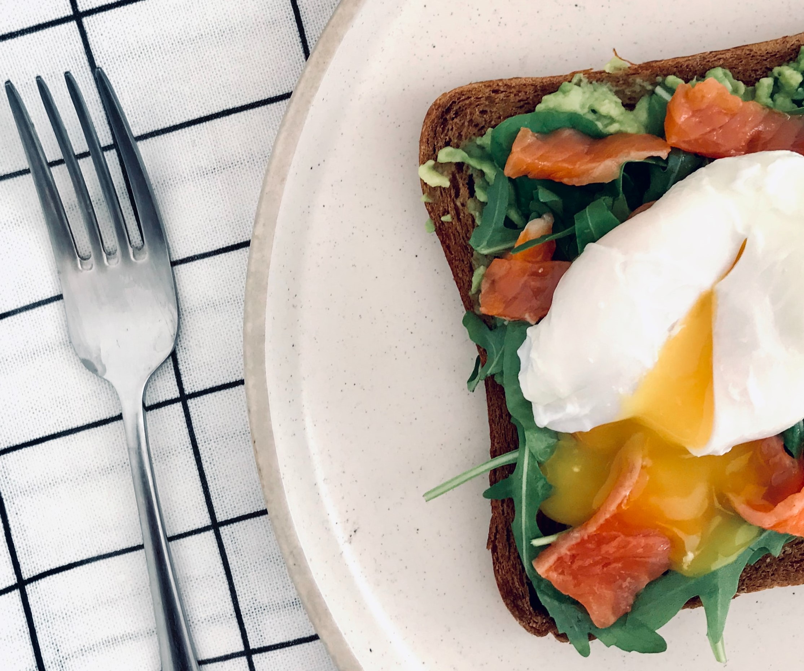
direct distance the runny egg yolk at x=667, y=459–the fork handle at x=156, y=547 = 11.2cm
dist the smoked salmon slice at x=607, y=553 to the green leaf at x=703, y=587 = 2.2cm
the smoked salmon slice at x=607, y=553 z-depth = 17.5cm
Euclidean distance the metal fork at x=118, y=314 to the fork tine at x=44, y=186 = 3.2cm
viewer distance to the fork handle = 18.9cm
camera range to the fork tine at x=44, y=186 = 18.7cm
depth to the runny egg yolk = 17.1cm
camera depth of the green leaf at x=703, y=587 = 17.7cm
